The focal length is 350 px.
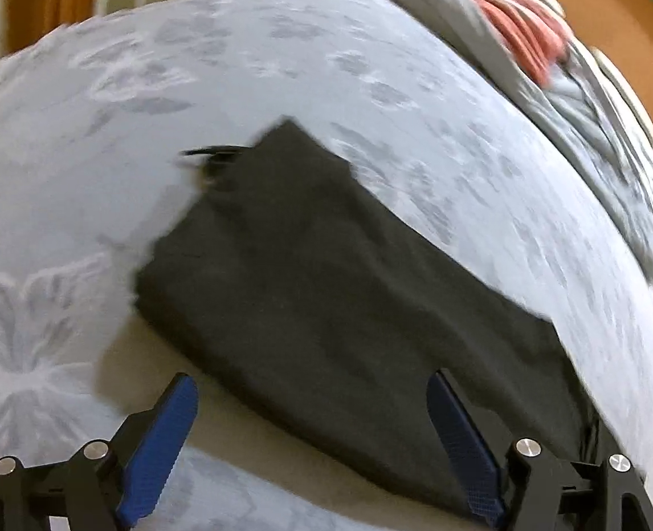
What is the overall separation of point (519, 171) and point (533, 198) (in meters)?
0.059

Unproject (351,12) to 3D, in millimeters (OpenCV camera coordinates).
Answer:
(53, -493, 562)

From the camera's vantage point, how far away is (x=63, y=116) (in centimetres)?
18.1

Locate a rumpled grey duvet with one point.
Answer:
(591, 90)

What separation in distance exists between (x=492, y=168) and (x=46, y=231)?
0.521 m

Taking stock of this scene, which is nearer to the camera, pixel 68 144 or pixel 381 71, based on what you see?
pixel 68 144

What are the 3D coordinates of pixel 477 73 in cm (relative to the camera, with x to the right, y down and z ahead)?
(42.3, -53.9, 81.9)

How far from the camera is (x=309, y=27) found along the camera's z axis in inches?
16.73

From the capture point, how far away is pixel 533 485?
0.181 ft

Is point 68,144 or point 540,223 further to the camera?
point 540,223

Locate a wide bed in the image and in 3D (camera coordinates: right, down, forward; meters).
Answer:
(26, 221), at (-0.165, -0.028, 0.143)

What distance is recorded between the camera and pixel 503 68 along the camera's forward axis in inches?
32.14

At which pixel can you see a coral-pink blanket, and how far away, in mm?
(522, 24), 826 mm

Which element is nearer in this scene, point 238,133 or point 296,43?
point 238,133

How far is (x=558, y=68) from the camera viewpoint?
1003mm

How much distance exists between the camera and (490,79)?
86.1 cm

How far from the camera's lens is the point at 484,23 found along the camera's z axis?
0.786 m

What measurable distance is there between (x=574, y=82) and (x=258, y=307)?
151.2cm

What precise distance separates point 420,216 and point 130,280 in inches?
9.37

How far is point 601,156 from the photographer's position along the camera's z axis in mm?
1054
